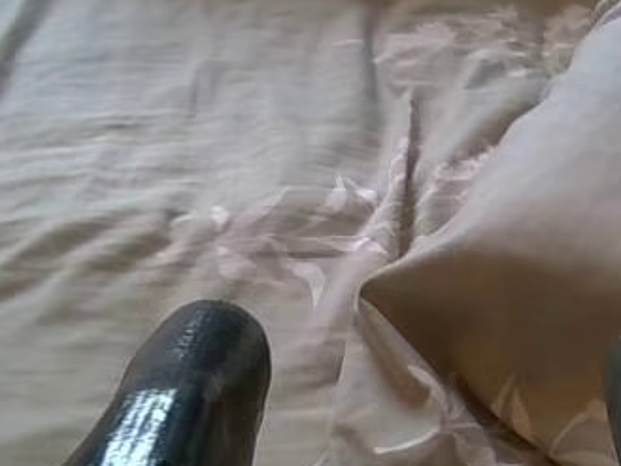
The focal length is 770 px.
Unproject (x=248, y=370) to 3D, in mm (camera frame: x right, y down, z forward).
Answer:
(-7, 17, 92)

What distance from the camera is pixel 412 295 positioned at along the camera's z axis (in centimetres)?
34.8

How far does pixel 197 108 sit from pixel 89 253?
0.489 feet

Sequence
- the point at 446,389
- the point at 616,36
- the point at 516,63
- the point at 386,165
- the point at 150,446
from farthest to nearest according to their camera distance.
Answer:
the point at 516,63
the point at 386,165
the point at 616,36
the point at 446,389
the point at 150,446

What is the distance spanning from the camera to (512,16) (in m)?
0.634

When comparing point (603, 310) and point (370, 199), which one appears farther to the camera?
point (370, 199)

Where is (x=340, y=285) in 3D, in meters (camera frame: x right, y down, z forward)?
(0.017, 0.030, 0.428)

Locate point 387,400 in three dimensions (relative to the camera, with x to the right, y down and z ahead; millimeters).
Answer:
(36, 78, 349)

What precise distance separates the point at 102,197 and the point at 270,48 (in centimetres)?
19.5

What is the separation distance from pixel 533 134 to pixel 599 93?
40mm

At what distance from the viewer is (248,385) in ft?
0.300

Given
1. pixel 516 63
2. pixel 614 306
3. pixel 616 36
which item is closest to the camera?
pixel 614 306

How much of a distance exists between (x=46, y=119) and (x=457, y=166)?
286 millimetres

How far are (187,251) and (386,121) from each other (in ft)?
0.569

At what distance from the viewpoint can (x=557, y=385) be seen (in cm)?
31.7

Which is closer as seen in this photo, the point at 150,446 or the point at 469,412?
the point at 150,446

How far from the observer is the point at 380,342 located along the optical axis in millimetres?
359

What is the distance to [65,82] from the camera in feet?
1.937

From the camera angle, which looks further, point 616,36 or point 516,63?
point 516,63

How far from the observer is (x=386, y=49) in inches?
23.89

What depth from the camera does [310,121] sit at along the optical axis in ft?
1.779

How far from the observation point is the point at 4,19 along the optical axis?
25.73 inches

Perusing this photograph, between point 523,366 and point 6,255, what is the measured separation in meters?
0.304
